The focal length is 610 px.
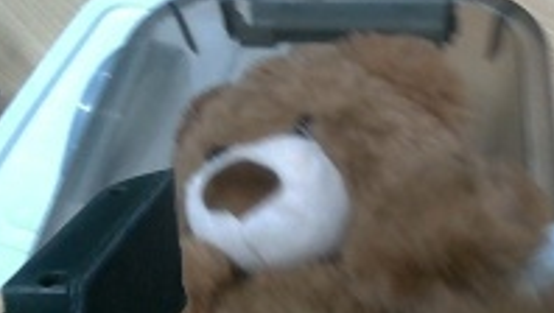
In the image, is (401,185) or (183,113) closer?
(401,185)

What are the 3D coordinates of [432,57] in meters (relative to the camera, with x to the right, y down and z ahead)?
(0.063, -0.040, 0.241)

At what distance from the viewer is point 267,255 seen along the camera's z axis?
0.682 ft

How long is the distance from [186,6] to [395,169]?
12.4 centimetres

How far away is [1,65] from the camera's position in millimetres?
457

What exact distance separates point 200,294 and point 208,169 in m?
0.047

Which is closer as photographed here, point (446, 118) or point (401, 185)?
point (401, 185)

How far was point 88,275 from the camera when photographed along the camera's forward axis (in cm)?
7.2

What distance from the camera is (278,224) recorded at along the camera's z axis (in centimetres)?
20.6

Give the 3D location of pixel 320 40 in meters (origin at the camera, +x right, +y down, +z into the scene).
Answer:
(0.019, -0.050, 0.266)

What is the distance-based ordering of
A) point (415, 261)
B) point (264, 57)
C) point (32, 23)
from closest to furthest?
1. point (415, 261)
2. point (264, 57)
3. point (32, 23)

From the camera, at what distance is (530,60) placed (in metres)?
0.223

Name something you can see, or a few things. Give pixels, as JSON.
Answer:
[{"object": "bear", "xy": [362, 269]}]

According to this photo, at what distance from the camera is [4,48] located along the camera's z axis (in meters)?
0.466

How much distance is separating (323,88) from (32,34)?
314mm

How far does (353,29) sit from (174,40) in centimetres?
7.9

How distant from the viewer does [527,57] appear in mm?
224

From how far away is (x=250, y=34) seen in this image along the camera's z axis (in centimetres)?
27.4
